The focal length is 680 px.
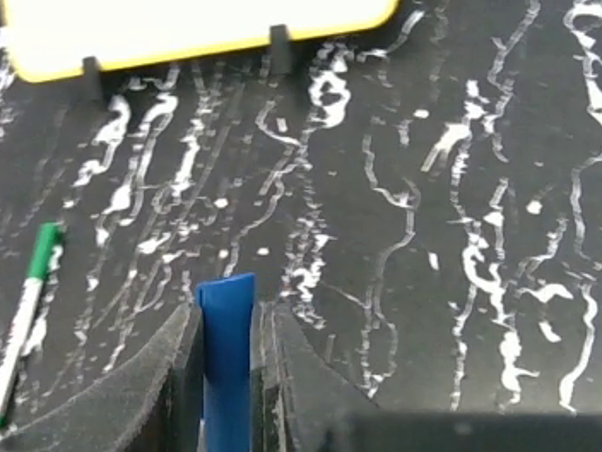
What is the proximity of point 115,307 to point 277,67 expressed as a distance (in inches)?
7.28

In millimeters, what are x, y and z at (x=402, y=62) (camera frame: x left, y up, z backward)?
(-64, 103, -430)

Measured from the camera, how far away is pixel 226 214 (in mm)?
428

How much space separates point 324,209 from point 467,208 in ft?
0.27

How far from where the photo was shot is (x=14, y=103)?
1.792 feet

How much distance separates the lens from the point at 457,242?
0.37 m

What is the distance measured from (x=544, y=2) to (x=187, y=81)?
243 mm

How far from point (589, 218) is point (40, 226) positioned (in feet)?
1.18

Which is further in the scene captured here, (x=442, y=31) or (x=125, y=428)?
(x=442, y=31)

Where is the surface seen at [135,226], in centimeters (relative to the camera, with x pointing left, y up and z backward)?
(11.1, -0.1, -44.8)

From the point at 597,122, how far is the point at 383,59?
0.443 feet

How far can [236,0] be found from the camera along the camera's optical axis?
0.44 metres

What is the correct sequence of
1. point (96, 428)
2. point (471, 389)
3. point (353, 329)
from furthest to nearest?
point (353, 329), point (471, 389), point (96, 428)

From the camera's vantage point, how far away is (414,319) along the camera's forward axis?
1.176 ft

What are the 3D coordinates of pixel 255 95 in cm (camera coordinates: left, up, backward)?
(3.1, 8.9, -46.0)

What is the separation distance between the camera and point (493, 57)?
40.8cm

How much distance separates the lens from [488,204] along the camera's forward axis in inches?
14.61

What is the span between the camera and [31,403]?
1.372ft

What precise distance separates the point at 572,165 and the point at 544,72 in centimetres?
6.2

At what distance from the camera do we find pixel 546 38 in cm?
40.1

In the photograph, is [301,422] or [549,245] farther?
[549,245]

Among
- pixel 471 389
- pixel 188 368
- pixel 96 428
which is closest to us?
pixel 96 428

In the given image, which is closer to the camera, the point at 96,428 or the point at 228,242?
the point at 96,428
